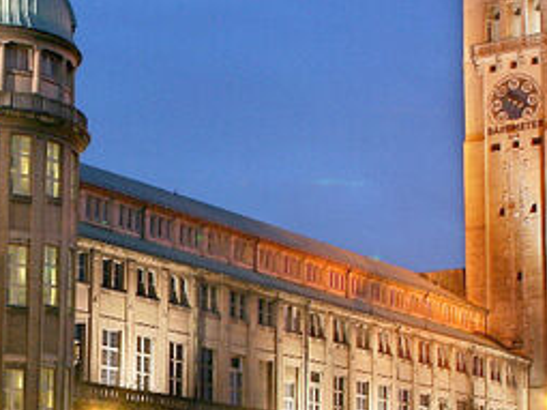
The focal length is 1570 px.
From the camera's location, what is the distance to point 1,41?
76.2m

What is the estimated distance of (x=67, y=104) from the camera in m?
78.5

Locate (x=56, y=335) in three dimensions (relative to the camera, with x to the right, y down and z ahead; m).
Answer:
(-10.44, 6.31, 75.44)

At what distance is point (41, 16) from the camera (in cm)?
7799

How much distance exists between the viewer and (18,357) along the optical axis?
73.4 meters

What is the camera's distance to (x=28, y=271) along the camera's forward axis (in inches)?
2933

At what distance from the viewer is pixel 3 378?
72.8m

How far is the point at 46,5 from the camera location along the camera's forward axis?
78.6 meters

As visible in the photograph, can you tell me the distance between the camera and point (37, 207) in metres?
75.4

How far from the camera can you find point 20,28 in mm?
76414
